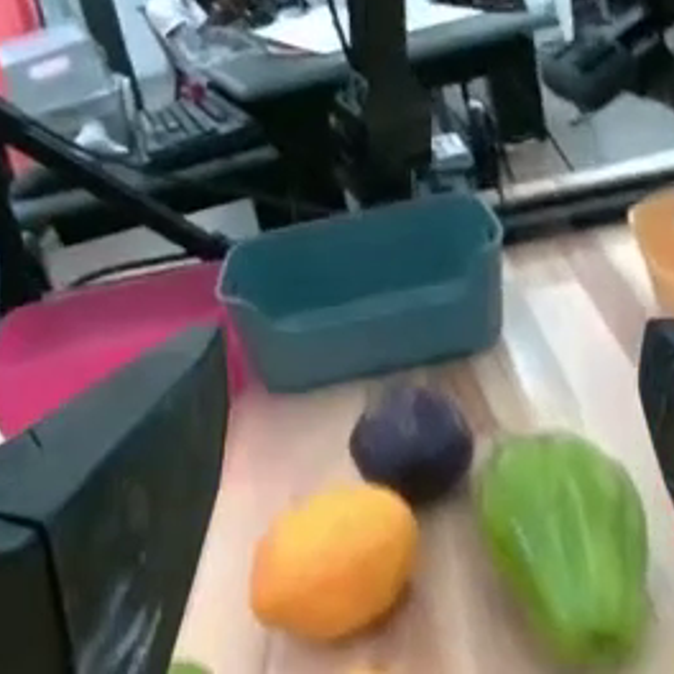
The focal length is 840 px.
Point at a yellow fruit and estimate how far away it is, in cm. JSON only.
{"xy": [335, 557], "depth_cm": 34.8}
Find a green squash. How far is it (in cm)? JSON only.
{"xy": [557, 496], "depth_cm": 34.7}
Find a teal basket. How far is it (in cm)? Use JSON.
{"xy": [358, 292], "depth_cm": 69.0}
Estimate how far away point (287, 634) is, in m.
0.373
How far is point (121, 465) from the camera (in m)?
0.070
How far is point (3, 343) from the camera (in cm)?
63.2
